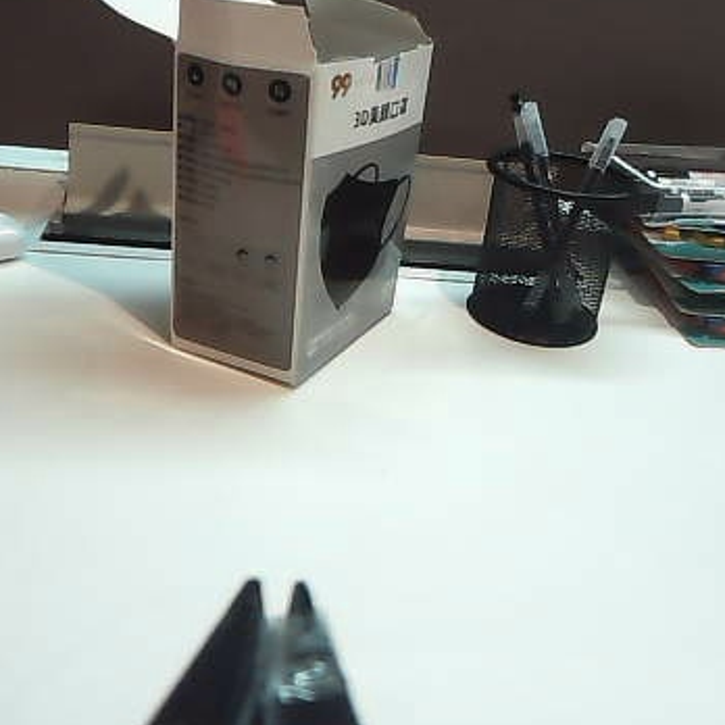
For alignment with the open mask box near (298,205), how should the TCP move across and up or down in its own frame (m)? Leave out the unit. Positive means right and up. (-0.026, -0.127)
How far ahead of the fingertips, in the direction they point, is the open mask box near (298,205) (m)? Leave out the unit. 0.340
